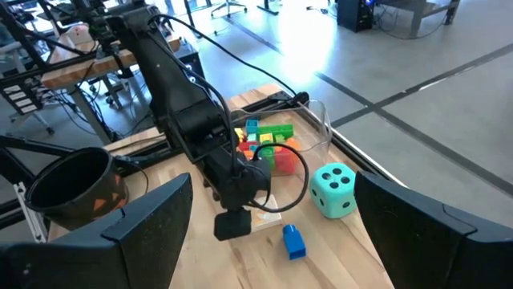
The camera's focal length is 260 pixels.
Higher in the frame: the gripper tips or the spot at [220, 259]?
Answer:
the gripper tips
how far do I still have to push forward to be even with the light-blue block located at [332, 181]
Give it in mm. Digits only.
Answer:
352
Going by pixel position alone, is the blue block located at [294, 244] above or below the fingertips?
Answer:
below
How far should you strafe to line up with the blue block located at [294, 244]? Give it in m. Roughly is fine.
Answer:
right by 0.06
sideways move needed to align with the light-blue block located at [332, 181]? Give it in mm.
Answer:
right by 138
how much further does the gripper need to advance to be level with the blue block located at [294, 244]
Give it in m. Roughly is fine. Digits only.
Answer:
0.28
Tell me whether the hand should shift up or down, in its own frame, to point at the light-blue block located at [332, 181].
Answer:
down
